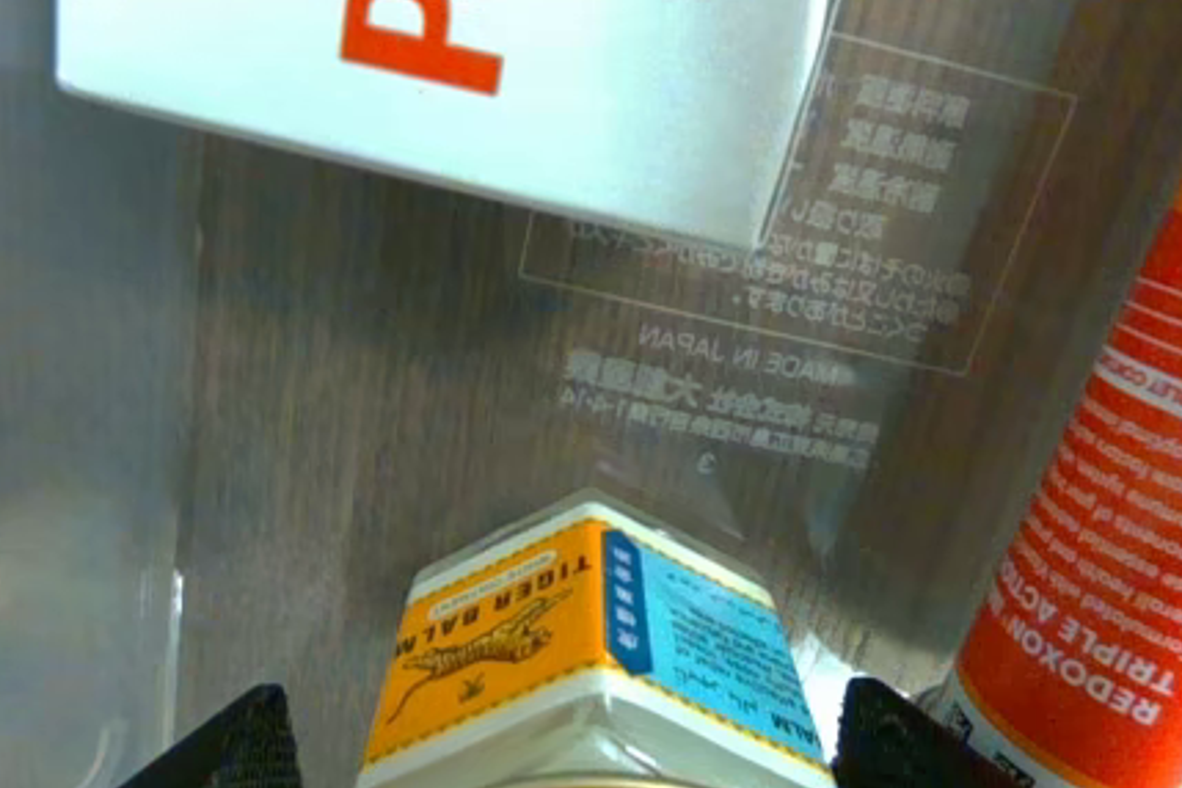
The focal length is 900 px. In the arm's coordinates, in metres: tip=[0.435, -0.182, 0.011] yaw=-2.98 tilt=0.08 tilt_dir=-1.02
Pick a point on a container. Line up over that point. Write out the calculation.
Container: pixel (593, 668)
Spot straight below the gripper: (573, 636)
Error right in the picture ≈ 0.002 m
Error up in the picture ≈ 0.020 m (as if seen from straight overhead; perspective puts the point's pixel below the landing spot)
Picture right, in the arm's axes = (cos(yaw), sin(yaw)) = (cos(-2.98), sin(-2.98)) = (-0.987, -0.161)
Picture up, in the arm's axes = (-sin(yaw), cos(yaw)) = (0.161, -0.987)
Move = error right * picture right + error up * picture up = 0.002 * (-0.987, -0.161) + 0.020 * (0.161, -0.987) = (0.001, -0.020) m
Target = tip + move = (0.435, -0.182) + (0.001, -0.020) = (0.436, -0.202) m
Length of the move = sqrt(0.001^2 + (-0.020)^2) = 0.02002 m
Lined up before the move (within 0.02 m)? 0.02002 >= 0.02, so no
